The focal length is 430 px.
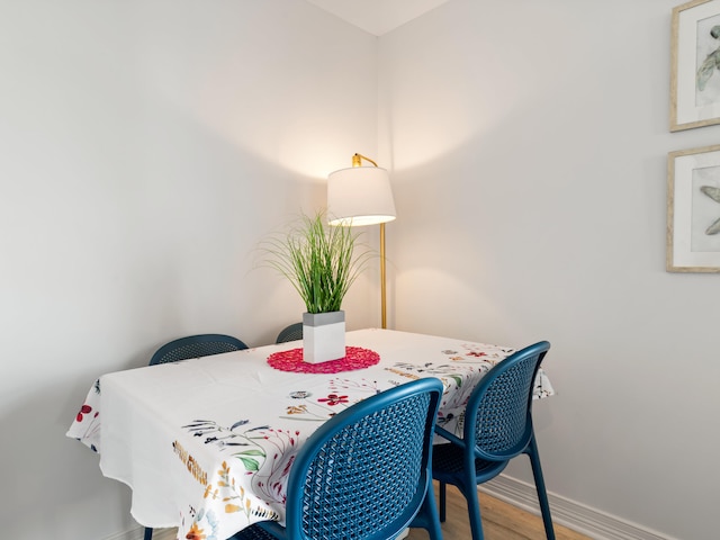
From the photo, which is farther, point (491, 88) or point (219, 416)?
point (491, 88)

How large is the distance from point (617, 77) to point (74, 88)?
2057 mm

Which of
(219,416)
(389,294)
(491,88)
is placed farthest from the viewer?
(389,294)

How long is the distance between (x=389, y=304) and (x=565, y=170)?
1248 millimetres

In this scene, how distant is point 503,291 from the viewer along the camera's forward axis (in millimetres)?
2090

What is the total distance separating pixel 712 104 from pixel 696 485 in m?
1.35

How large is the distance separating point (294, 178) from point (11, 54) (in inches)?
46.6

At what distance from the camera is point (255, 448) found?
2.92ft

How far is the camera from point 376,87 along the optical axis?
2684 mm

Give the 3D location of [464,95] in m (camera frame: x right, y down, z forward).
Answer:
(0.54, -0.90, 2.23)

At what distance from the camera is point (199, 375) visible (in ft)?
4.54

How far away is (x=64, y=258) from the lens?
156cm

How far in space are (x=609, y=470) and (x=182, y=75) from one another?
7.98ft

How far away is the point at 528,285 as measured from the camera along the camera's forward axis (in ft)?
6.56

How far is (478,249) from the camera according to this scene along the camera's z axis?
7.17 ft

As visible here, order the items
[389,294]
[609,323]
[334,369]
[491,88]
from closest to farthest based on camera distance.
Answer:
[334,369]
[609,323]
[491,88]
[389,294]

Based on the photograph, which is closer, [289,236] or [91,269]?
[91,269]

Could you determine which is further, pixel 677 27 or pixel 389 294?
pixel 389 294

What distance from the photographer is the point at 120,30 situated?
1.67 metres

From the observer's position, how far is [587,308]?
181 cm

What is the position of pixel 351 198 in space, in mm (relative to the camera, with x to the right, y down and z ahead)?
(-40, -337, 2033)

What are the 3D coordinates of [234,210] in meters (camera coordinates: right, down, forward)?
(-0.59, -0.28, 2.02)

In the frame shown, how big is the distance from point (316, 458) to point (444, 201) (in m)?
1.72
